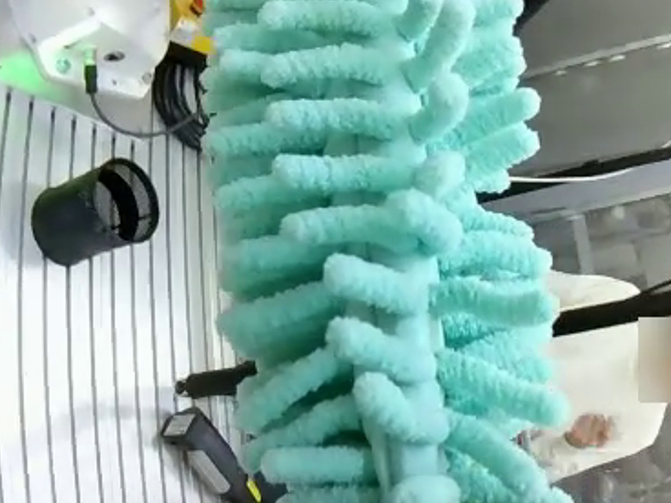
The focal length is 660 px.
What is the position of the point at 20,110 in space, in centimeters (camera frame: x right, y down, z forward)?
(-31.4, -14.3, 60.0)

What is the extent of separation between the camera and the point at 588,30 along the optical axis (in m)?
2.354

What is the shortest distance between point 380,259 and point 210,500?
0.689m

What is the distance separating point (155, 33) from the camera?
65.8cm

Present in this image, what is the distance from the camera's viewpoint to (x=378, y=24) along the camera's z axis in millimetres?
120

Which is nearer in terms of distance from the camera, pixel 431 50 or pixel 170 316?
pixel 431 50

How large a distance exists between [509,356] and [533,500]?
2.9cm

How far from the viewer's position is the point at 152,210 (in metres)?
0.615

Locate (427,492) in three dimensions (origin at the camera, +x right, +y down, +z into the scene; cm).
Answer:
(1.5, 3.8, 9.9)

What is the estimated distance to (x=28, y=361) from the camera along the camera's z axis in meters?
0.561

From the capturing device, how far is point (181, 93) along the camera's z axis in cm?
81.2

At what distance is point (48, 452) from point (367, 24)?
562 mm

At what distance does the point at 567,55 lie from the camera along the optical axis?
7.833 ft

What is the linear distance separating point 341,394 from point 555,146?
2.461 meters

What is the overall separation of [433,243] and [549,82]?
253.1cm

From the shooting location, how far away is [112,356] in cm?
65.6

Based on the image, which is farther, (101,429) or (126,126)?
(126,126)

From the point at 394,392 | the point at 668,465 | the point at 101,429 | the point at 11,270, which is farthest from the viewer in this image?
the point at 668,465

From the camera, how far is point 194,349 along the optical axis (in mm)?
770

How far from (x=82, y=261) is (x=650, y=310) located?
1.744 feet

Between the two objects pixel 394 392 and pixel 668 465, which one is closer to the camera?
pixel 394 392

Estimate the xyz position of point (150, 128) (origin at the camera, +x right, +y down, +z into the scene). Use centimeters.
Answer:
(-22.4, -15.0, 77.0)

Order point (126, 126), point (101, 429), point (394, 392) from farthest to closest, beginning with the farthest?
point (126, 126) > point (101, 429) > point (394, 392)
